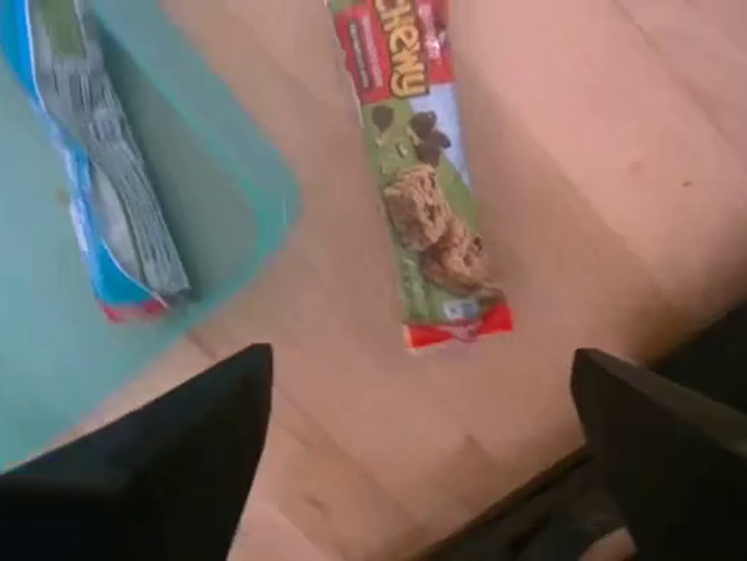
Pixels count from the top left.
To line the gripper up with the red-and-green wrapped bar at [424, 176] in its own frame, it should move 0.5 centimetres right and 2.8 centimetres up.
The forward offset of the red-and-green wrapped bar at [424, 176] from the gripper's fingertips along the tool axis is 7.3 centimetres.
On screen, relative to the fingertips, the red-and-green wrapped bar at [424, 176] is higher.
